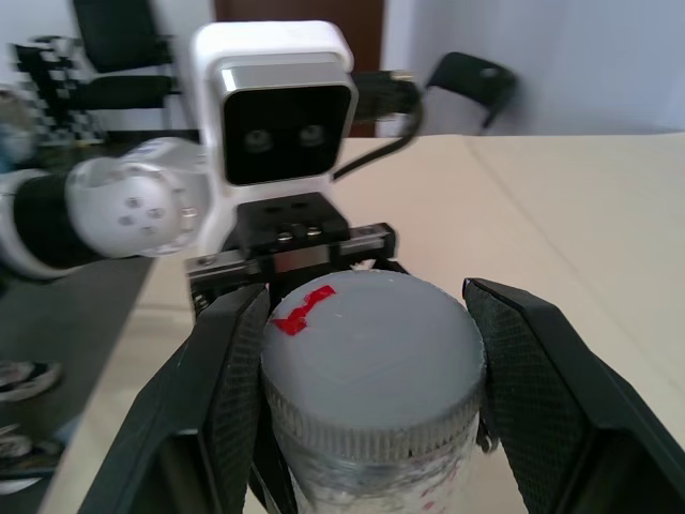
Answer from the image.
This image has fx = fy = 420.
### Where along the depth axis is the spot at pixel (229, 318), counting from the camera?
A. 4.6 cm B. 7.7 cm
B. 7.7 cm

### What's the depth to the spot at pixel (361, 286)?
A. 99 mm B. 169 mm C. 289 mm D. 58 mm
A. 99 mm

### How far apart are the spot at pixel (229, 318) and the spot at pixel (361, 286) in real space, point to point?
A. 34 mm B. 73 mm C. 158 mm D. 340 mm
A. 34 mm

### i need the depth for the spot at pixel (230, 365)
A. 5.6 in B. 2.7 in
B. 2.7 in

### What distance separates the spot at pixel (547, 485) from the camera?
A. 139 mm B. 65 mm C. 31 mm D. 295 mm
B. 65 mm

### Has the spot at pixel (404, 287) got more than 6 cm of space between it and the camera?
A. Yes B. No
A. Yes

